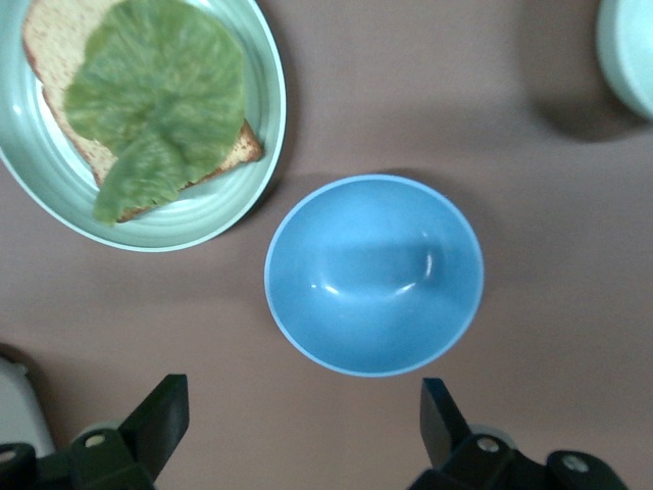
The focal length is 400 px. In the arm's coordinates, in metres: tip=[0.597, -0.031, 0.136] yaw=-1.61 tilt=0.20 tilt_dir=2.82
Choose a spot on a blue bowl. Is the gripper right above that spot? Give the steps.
Blue bowl: pixel (373, 275)
Going straight down, the gripper lands at: (325, 283)
Gap right in the image ≈ 0.036 m
Gap up in the image ≈ 0.005 m
Image right, in the arm's axes = (cos(yaw), sin(yaw)) = (cos(-1.61), sin(-1.61)) = (-0.039, -0.999)
Image up, in the arm's axes = (-sin(yaw), cos(yaw)) = (0.999, -0.039)
Move = gap right * image right + gap up * image up = 0.036 * (-0.039, -0.999) + 0.005 * (0.999, -0.039) = (0.004, -0.036) m
New position = tip + move = (0.597, -0.031) + (0.004, -0.036) = (0.601, -0.067) m
Distance to move = sqrt(0.004^2 + (-0.036)^2) = 0.036 m
Lined up (within 0.02 m)? 0.036 >= 0.02, so no
